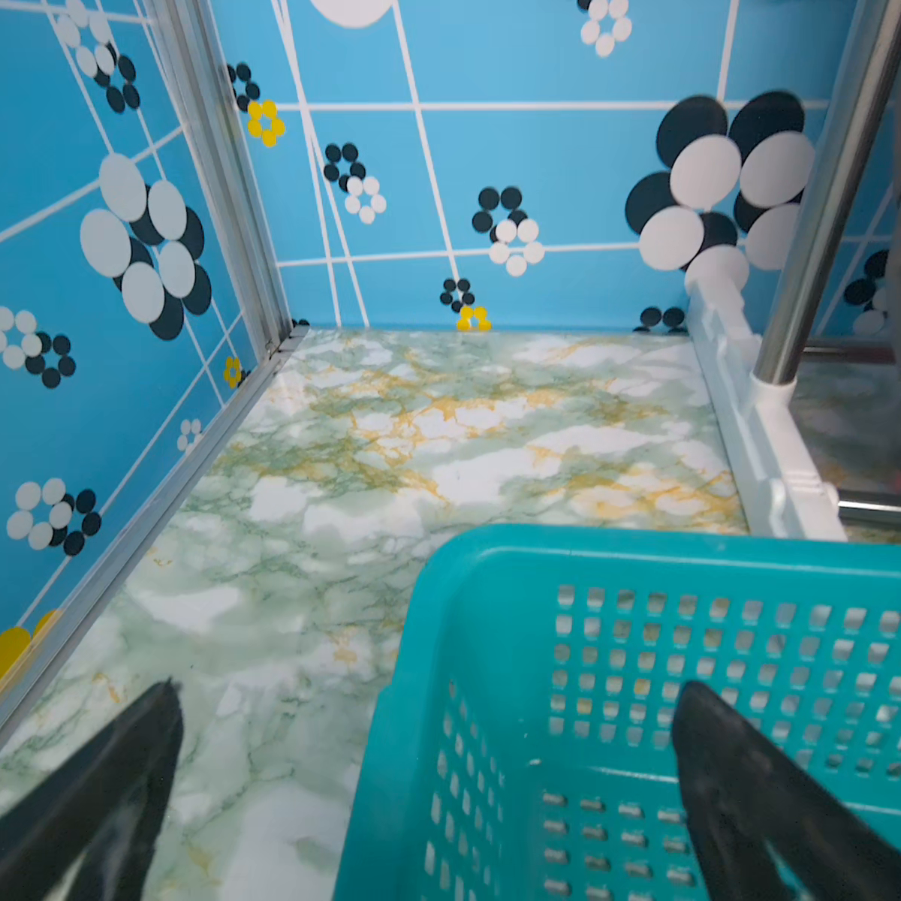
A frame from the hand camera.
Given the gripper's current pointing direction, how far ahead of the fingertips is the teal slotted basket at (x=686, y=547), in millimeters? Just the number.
80
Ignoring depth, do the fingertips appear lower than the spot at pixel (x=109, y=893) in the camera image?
no
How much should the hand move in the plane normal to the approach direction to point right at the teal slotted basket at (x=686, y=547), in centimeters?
right 9.7, down 3.0
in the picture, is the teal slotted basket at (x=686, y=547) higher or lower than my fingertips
higher
